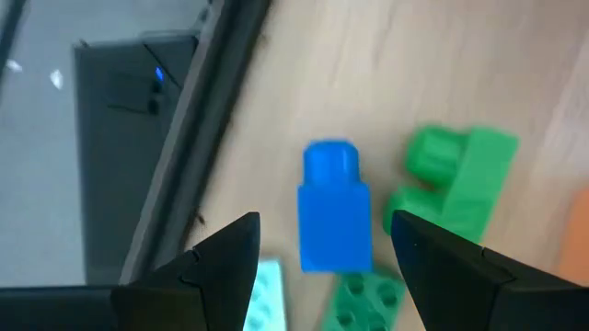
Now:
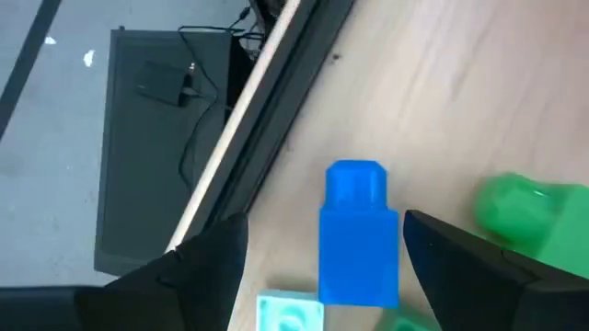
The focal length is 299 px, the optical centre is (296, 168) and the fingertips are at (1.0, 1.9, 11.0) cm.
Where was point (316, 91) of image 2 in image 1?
[252, 74]
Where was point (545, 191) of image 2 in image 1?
[454, 137]
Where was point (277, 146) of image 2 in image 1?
[221, 127]
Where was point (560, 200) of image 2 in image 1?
[465, 143]
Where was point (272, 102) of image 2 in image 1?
[213, 89]
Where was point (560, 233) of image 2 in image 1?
[466, 169]
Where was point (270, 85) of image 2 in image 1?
[206, 74]
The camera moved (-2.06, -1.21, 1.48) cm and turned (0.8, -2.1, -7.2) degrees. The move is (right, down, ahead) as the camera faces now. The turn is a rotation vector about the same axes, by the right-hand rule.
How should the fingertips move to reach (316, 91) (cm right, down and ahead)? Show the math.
In image 1: (252, 74)
Lens distortion: small
Without the rotation = (252, 74) rotated by (-0.8, 2.1, 7.2) degrees = (275, 75)
Parallax in x = 275 - 316 = -41 px
Pixels from centre = 275 - 296 = -21 px
Depth = (focal length * move right - pixels from centre * move ahead) / parallax = (299 * (-2.06) - (-21) * 1.48) / (-41) = (-615.94 - (-31.08)) / (-41) = -584.86 / (-41) = 14.3 cm
Right of the camera = (x - centre x) * depth / focal length = (316 - 296) * 14.3 / 299 = 1.0 cm
Down from the camera = (y - centre y) * depth / focal length = (91 - 168) * 14.3 / 299 = -3.7 cm
From the fingertips = (right, down, depth) - fingertips = (1.0, -3.7, 14.3) - (1.0, 1.9, 11.0) = (0.0, -5.6, 3.3) cm
If I closed now, would that point be between the fingertips? no
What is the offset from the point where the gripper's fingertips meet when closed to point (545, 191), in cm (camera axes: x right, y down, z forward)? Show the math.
In image 1: (454, 137)
Lens distortion: small
Without the rotation = (454, 137) rotated by (-0.8, 2.1, 7.2) degrees = (471, 162)
Parallax in x = 471 - 545 = -74 px
Pixels from centre = 471 - 296 = 175 px
Depth = (focal length * move right - pixels from centre * move ahead) / parallax = (299 * (-2.06) - 175 * 1.48) / (-74) = (-615.94 - 259) / (-74) = -874.94 / (-74) = 11.8 cm
Right of the camera = (x - centre x) * depth / focal length = (545 - 296) * 11.8 / 299 = 9.8 cm
Down from the camera = (y - centre y) * depth / focal length = (191 - 168) * 11.8 / 299 = 0.9 cm
From the fingertips = (right, down, depth) - fingertips = (9.8, 0.9, 11.8) - (1.0, 1.9, 11.0) = (8.8, -1.0, 0.8) cm
If I closed now, would that point be between the fingertips? no
